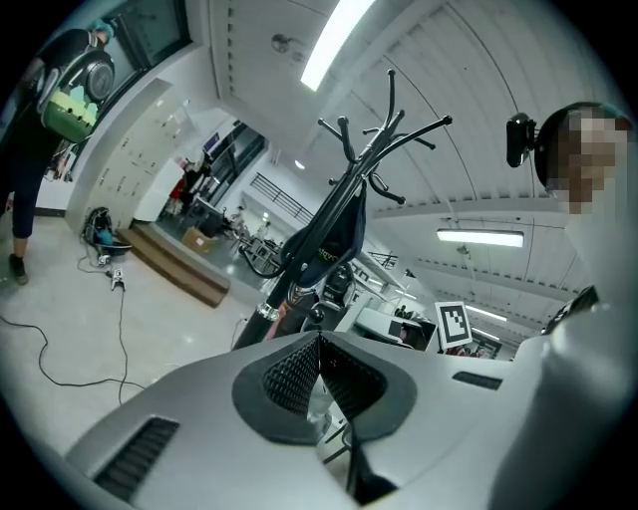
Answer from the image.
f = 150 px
1. How far is the spot at (360, 211) from me, looking through this camera (m)?
0.34 m
2. please estimate depth for the coat rack near (345, 200)
(Unit: m)
0.32 m
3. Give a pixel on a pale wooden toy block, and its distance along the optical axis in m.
not found
4. Work out how far the spot at (263, 200) is from the camera's viewpoint. (Unit: m)
6.66 m
